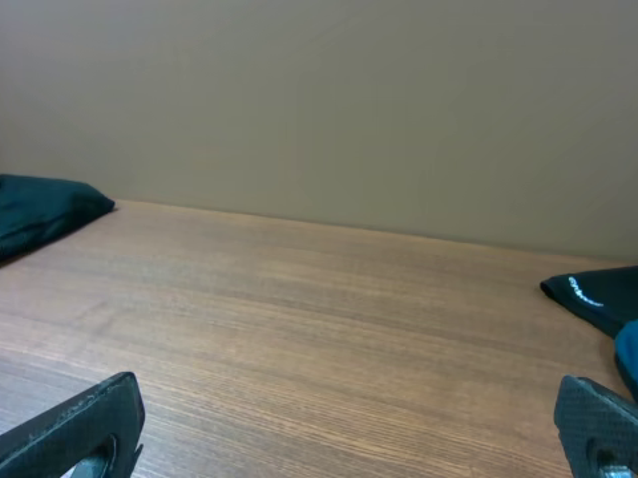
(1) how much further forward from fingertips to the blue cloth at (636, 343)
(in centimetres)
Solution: 24
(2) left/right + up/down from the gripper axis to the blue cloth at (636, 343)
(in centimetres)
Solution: 25 to the right; 17 down
